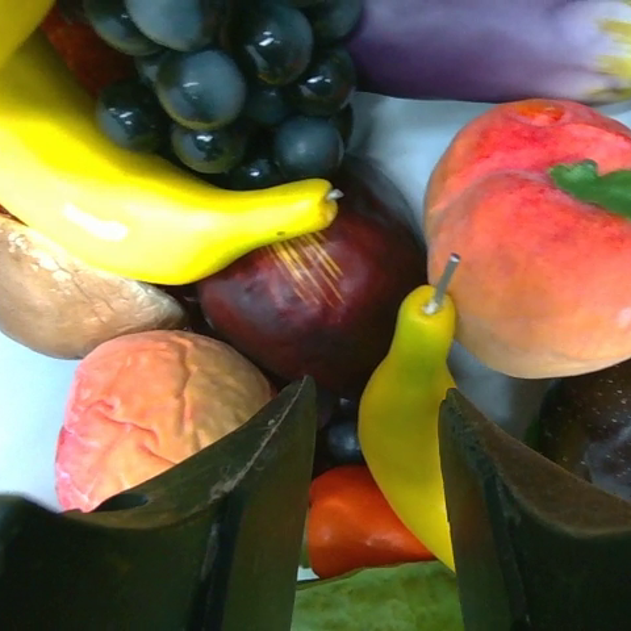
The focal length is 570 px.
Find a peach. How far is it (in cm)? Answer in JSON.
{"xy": [572, 283], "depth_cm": 12.5}
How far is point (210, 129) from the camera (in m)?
0.122
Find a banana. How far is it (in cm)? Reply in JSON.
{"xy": [154, 226], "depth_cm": 14.0}
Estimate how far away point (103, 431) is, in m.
0.140
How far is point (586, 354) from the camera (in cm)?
13.6
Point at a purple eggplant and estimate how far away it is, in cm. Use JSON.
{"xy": [492, 51], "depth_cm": 14.1}
